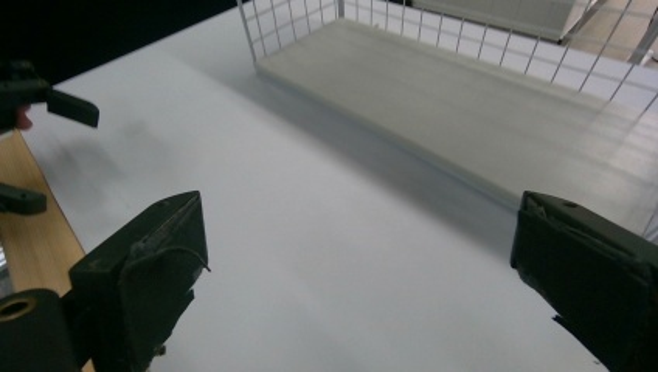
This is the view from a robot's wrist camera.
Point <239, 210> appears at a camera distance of 27.8 cm.
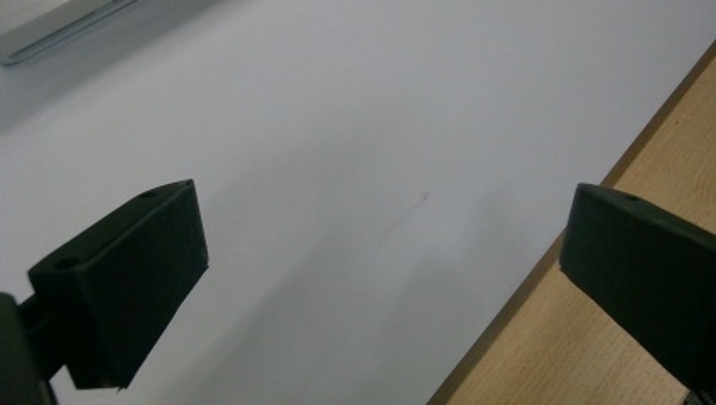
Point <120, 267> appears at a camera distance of 6.4 cm.
